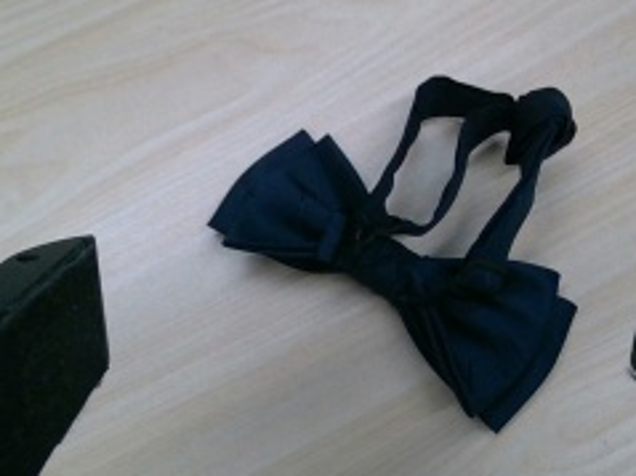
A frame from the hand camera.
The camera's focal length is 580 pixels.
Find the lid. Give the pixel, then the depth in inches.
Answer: The camera can't see the lid from here.
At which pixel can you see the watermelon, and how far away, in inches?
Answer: I can't spot any watermelon.
